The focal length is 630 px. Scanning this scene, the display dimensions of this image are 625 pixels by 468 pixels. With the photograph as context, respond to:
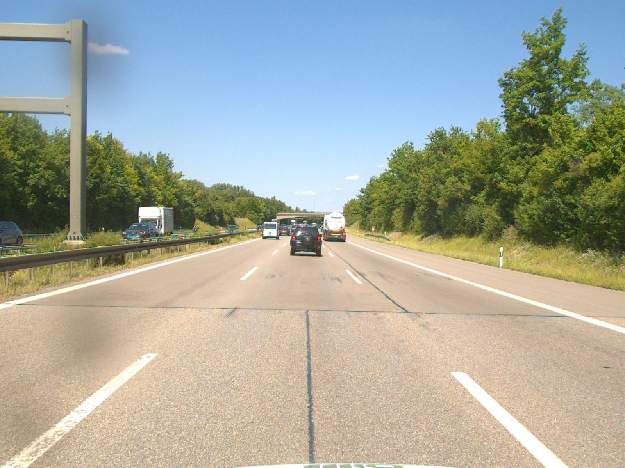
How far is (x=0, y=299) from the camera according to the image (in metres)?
12.0

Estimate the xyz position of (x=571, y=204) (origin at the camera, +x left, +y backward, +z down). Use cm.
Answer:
(-1376, -3337, -147)

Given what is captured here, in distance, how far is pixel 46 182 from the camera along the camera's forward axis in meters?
65.4

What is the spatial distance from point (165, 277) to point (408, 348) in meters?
11.4

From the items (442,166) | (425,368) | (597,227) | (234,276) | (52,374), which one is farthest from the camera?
(442,166)

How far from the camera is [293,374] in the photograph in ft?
21.5

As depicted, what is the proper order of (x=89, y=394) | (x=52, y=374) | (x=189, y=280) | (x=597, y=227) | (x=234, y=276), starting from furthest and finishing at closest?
1. (x=597, y=227)
2. (x=234, y=276)
3. (x=189, y=280)
4. (x=52, y=374)
5. (x=89, y=394)

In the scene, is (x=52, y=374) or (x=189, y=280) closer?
(x=52, y=374)

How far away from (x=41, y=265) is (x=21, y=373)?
12.6m

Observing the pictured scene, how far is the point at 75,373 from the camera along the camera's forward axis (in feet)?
20.9

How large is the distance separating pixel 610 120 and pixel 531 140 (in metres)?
14.5

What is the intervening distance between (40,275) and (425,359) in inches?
505

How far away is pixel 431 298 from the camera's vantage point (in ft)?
45.5

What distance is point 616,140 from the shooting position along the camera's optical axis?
1204 inches

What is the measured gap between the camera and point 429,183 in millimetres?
63750

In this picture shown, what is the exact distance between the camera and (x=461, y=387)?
19.8ft

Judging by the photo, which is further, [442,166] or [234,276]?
[442,166]

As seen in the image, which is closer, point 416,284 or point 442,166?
point 416,284

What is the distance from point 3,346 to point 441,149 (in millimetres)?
63013

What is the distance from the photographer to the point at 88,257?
19.5m

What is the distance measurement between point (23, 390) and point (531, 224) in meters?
37.0

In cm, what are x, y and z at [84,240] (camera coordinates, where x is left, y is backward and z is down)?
(773, -2149, 23)

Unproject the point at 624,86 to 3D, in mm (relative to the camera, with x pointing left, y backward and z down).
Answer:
(-24089, -48449, -10901)
